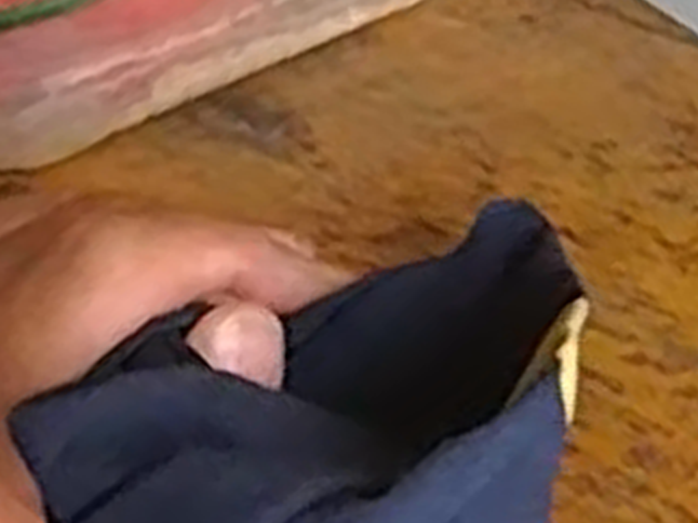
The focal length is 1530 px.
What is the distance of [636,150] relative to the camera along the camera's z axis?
348mm

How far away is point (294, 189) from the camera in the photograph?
0.346 m

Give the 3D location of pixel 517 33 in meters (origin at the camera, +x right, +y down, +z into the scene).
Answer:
(0.045, -0.061, 0.404)

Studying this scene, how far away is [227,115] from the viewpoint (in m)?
0.378

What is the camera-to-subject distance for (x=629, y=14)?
1.341ft

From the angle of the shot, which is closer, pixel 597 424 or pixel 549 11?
pixel 597 424

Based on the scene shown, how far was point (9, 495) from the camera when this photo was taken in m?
0.245

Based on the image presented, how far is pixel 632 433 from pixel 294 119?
0.140 meters

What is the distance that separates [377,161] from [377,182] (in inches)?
0.41

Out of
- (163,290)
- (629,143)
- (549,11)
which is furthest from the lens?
(549,11)

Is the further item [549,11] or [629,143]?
[549,11]

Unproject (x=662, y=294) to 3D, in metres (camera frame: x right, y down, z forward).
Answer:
(0.062, 0.007, 0.300)

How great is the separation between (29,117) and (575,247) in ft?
0.408

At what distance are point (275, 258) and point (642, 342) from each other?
0.073 metres

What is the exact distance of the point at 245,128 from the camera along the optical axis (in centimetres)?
37.2

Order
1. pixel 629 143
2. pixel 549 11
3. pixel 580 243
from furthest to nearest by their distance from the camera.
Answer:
pixel 549 11, pixel 629 143, pixel 580 243

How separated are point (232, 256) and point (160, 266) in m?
0.014

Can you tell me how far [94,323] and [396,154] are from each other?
12.9cm

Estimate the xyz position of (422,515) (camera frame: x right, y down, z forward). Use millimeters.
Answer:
(10, 33, 205)

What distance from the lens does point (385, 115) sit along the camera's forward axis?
1.221 feet

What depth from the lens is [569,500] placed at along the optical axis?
0.827 feet

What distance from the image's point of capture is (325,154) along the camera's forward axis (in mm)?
360
